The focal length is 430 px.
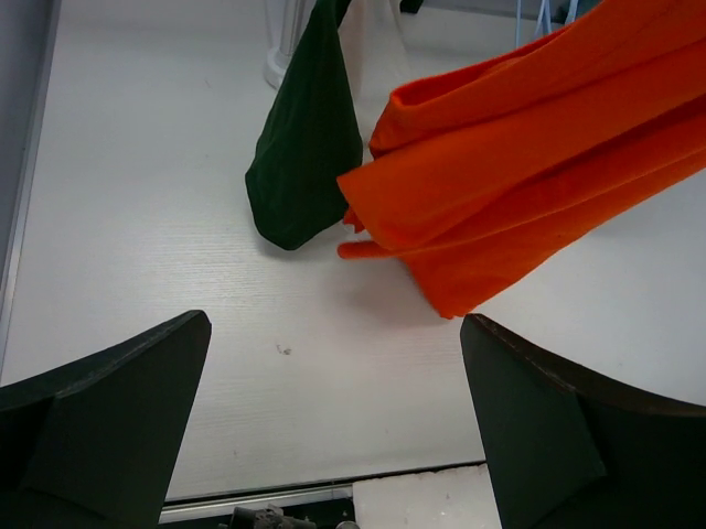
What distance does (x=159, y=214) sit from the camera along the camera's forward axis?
1.689 feet

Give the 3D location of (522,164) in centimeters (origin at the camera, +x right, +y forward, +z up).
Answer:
(10.9, 26.9, 6.7)

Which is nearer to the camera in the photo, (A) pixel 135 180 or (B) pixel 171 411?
(B) pixel 171 411

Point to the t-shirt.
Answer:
(531,176)

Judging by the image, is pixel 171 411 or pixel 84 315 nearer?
pixel 171 411

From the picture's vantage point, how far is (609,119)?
24.2 cm

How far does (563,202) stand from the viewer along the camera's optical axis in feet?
0.96

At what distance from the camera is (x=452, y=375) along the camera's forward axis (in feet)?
1.70

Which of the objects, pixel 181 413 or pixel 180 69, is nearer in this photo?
pixel 181 413

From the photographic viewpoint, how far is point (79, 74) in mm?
557

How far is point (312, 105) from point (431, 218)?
5.86 inches

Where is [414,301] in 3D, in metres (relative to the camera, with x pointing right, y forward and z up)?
(0.082, 0.539, -0.038)

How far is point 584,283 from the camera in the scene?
1.951 ft

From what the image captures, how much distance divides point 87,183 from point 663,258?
2.609 feet

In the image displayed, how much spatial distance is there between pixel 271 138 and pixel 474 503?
443mm

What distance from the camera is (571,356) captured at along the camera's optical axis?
21.92 inches

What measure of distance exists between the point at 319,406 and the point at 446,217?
0.27 metres

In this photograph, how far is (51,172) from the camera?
19.99 inches
